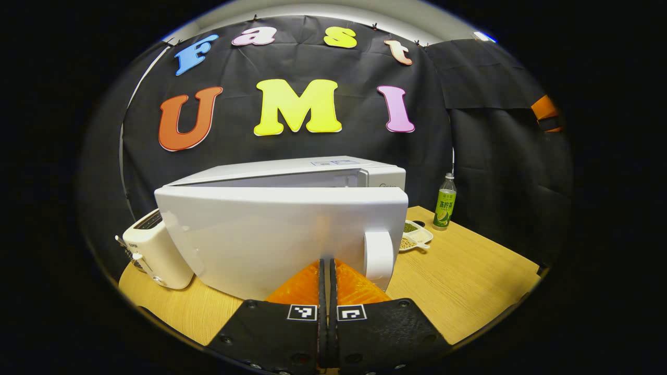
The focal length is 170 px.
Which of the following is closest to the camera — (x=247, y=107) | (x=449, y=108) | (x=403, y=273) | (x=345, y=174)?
(x=345, y=174)

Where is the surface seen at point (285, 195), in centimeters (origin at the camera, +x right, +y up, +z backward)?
(-3.7, -0.4, -12.7)

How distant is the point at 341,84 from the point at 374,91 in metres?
0.16

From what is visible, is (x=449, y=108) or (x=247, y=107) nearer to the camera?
(x=247, y=107)

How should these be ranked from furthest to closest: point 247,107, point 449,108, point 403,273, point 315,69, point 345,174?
point 449,108, point 315,69, point 247,107, point 403,273, point 345,174

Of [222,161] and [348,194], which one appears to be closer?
[348,194]

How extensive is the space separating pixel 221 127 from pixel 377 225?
0.63m

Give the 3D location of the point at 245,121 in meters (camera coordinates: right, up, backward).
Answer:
(-0.318, 0.285, -0.498)

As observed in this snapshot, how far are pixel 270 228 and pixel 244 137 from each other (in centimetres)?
52.6

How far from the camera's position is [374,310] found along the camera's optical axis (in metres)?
0.06

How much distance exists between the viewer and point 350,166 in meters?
0.25

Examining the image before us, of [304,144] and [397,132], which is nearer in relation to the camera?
[304,144]

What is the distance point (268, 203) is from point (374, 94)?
76.2 centimetres

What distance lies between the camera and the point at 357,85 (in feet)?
2.00

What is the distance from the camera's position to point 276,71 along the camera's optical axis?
0.49 metres

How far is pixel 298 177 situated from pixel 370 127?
554mm

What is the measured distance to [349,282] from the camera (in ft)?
0.33

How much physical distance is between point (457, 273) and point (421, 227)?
0.22 meters

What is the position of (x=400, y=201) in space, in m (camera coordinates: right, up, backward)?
(0.054, -0.010, -0.124)

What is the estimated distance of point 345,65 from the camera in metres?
0.57

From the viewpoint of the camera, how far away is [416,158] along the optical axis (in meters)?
0.73

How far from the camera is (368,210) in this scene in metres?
0.12

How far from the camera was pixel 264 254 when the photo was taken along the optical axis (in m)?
0.14
